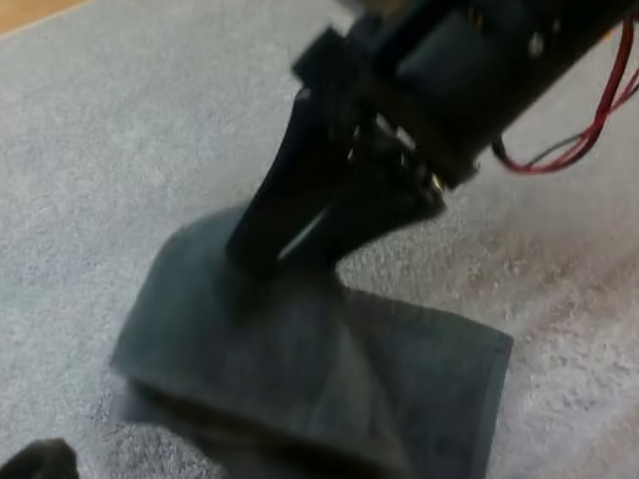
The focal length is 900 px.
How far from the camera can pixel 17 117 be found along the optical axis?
1.895ft

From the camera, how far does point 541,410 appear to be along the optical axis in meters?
0.466

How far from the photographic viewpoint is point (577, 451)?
1.482 feet

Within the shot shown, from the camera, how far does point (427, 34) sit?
0.901ft

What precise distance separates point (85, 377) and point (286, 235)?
0.181 m

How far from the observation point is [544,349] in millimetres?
488

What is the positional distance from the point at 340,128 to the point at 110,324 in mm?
238

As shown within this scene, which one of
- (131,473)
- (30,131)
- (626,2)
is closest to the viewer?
(626,2)

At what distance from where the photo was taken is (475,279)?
51.5cm

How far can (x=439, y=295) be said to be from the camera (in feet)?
1.654

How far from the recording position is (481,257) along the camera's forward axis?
0.528 metres

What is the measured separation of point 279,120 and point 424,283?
0.157m

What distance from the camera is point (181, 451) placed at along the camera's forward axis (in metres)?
0.425

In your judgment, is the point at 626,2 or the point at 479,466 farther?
the point at 479,466

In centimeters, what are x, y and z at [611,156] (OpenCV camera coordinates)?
(19.3, -5.5, 59.7)

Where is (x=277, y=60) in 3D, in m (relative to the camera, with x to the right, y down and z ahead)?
(-0.029, -0.127, 0.638)

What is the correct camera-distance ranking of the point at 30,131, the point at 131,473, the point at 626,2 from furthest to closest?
the point at 30,131
the point at 131,473
the point at 626,2

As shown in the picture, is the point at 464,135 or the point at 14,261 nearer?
the point at 464,135

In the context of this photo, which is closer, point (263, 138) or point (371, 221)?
point (371, 221)

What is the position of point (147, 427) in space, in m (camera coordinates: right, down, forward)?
(-0.082, 0.090, 0.433)

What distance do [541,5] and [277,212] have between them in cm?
11.0

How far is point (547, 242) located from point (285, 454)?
0.771 ft

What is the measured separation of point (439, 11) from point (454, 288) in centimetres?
25.8
